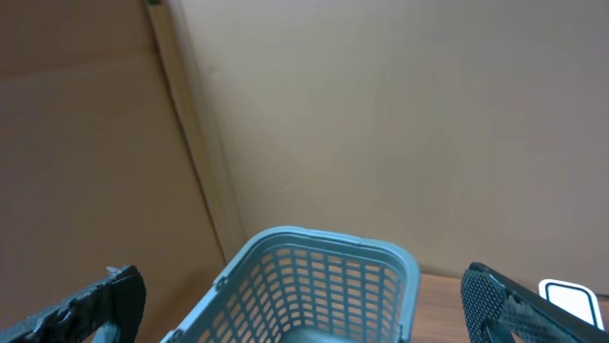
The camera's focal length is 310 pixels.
From the viewpoint of this photo, the basket @ x=313, y=275 is 0.608 m away.
Comparing the spot at pixel x=36, y=41 and the spot at pixel x=309, y=115, the smaller distance from the camera belongs to the spot at pixel x=36, y=41.
From the camera's viewpoint, the closer of the spot at pixel x=331, y=228 and the spot at pixel x=249, y=303 is the spot at pixel x=249, y=303.
